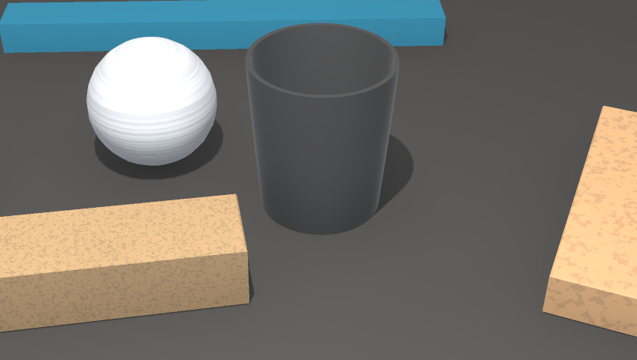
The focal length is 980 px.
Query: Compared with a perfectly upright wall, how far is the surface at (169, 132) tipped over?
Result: 0 degrees.
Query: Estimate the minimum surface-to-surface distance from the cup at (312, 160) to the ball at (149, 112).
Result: 0.029 m.
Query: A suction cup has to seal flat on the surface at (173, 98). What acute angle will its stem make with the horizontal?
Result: 28 degrees.
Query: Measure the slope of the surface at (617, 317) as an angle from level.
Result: 90 degrees.
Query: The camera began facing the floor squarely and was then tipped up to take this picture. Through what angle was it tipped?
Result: 54 degrees.
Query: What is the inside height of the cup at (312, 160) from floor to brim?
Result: 0.077 m.
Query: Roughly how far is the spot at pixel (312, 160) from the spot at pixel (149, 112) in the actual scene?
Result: 0.089 m.
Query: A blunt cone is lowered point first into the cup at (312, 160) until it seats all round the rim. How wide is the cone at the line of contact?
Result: 0.066 m.
